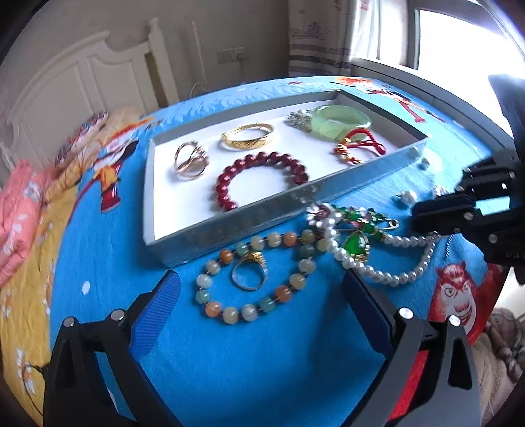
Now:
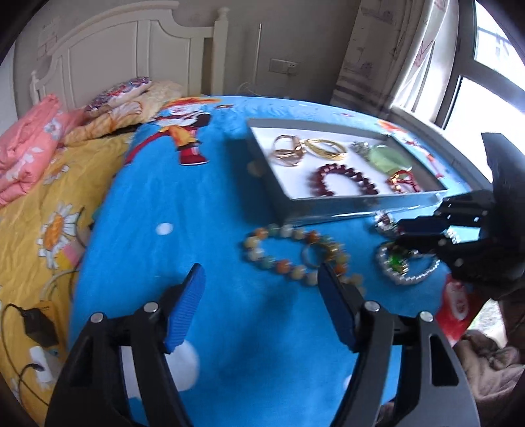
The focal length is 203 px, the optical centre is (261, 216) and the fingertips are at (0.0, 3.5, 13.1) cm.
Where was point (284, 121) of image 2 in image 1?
[196, 122]
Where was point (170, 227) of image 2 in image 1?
[89, 286]
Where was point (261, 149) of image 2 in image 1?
[145, 177]
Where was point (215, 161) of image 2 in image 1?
[127, 198]
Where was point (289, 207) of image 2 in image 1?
[157, 250]
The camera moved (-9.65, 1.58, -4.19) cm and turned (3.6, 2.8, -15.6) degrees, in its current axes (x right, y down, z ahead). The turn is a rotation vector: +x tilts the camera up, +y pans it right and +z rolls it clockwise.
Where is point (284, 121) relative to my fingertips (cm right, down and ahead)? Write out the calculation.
Match in image 1: (196, 122)
Lens distortion: too large to triangulate
Depth ≈ 26.9 cm
Right of the camera ≈ 3.3 cm
Down from the camera ≈ -13.7 cm
Offset = (right, down, depth) - fingertips = (3.3, -13.7, 26.9) - (0.0, 3.5, 13.1) = (3.3, -17.2, 13.8) cm
Is that point where the fingertips would close? no
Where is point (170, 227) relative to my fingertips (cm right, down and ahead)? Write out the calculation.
Match in image 1: (89, 286)
Lens distortion: too large to triangulate
Depth ≈ 15.4 cm
Right of the camera ≈ -7.5 cm
Down from the camera ≈ 0.9 cm
Offset = (right, down, depth) - fingertips = (-7.5, 0.9, 15.4) - (0.0, 3.5, 13.1) = (-7.5, -2.6, 2.3) cm
Is that point where the fingertips would close? no
